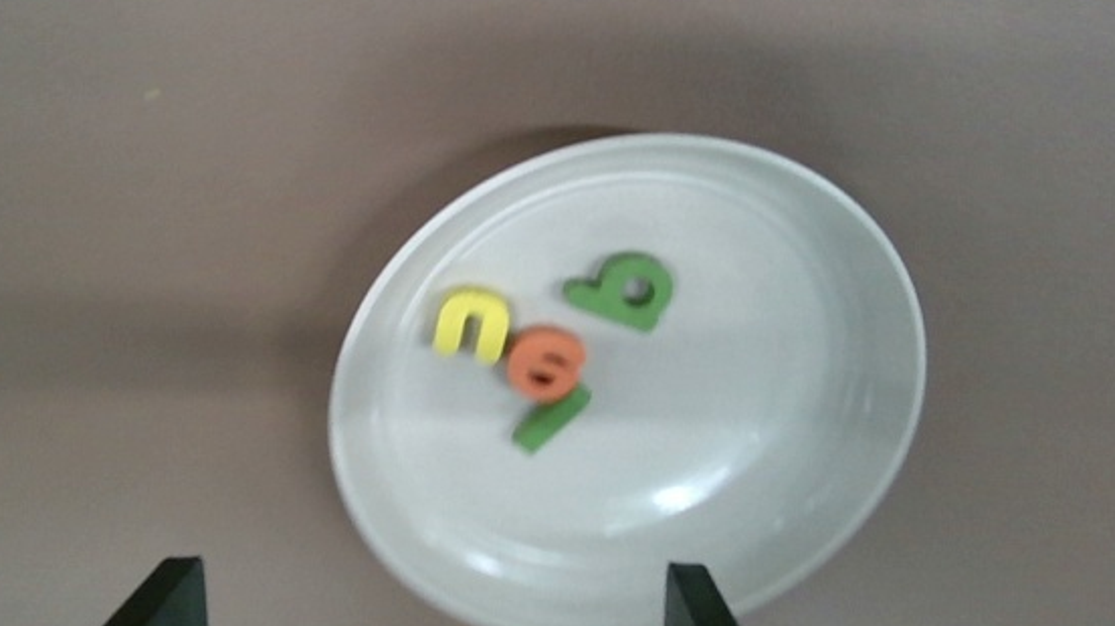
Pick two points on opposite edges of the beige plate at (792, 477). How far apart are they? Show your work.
Actual span: about 19.7 cm
Opposite edges: (336, 478), (918, 301)
Span in pixels = sqrt((918 - 336)^2 + (478 - 301)^2) = 608 px
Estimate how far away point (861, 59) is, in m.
0.24
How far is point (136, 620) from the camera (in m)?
0.12
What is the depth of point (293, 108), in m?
0.23
